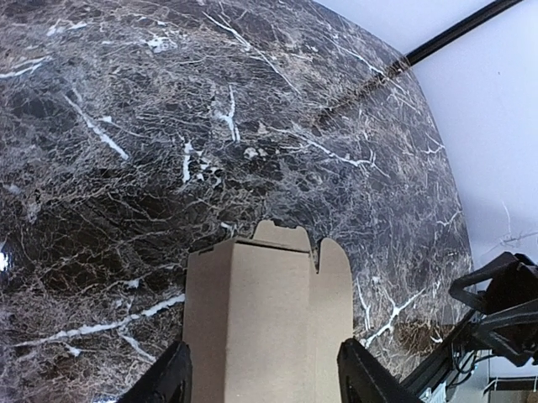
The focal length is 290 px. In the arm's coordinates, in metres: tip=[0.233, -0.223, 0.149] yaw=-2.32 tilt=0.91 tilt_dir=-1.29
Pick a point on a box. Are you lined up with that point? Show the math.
Box: pixel (267, 321)
Where the gripper would land, going straight down: (169, 322)
Error right in the image ≈ 0.029 m
Error up in the image ≈ 0.009 m
Image right, in the arm's axes = (cos(yaw), sin(yaw)) = (cos(-2.32), sin(-2.32)) = (-0.681, -0.732)
Image up, in the arm's axes = (-sin(yaw), cos(yaw)) = (0.732, -0.681)
Move = error right * image right + error up * image up = 0.029 * (-0.681, -0.732) + 0.009 * (0.732, -0.681) = (-0.013, -0.027) m
Goal = tip + move = (0.233, -0.223) + (-0.013, -0.027) = (0.220, -0.250) m
Distance to move = sqrt((-0.013)^2 + (-0.027)^2) = 0.030 m
Lined up (within 0.02 m)? 0.030 >= 0.02, so no
